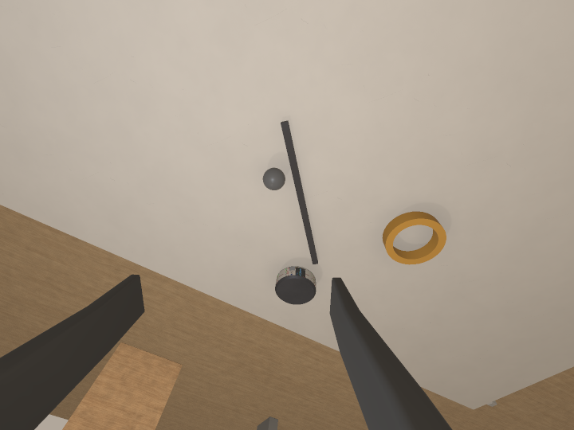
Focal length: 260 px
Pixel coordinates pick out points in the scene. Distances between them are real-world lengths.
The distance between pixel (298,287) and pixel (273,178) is 24.2 centimeters.
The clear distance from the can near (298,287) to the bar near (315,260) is 2.0 centimeters.
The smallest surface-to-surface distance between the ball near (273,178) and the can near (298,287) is 18.5 centimeters.
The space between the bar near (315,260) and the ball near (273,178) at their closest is 1.3 centimeters.
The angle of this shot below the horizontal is 59°.
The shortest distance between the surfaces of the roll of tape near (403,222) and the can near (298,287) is 15.5 centimeters.
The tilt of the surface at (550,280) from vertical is 90°.
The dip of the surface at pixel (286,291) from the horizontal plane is 0°.
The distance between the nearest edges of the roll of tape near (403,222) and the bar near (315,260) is 12.8 centimeters.
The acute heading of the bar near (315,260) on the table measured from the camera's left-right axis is 77°.
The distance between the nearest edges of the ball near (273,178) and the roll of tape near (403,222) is 20.5 centimeters.
